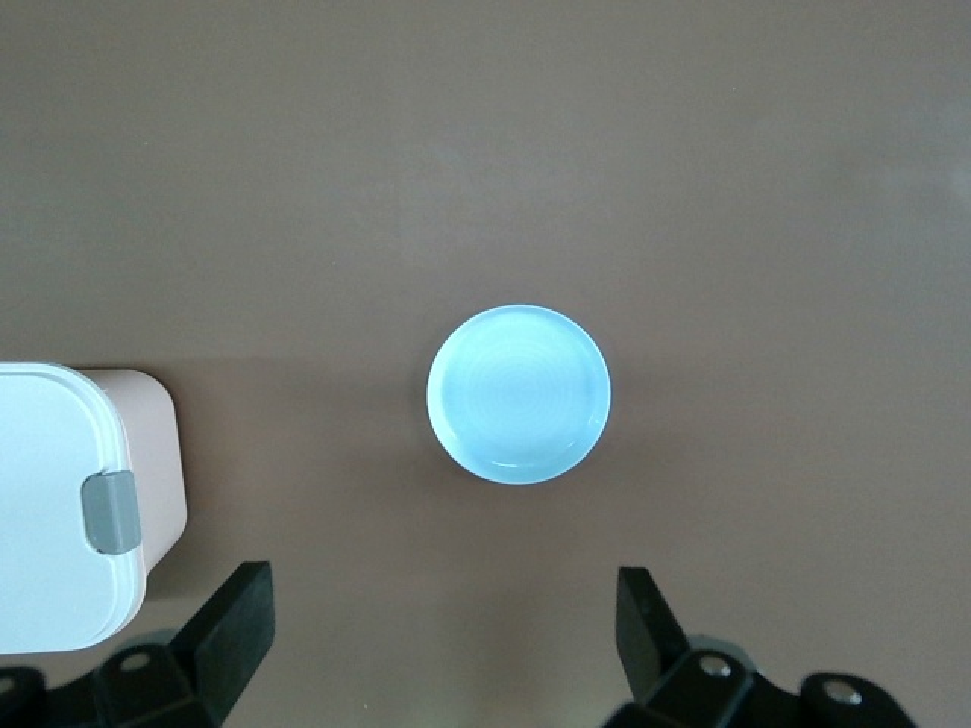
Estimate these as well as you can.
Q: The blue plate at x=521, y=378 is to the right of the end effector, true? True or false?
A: true
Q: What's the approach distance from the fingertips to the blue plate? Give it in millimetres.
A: Something like 439 millimeters.
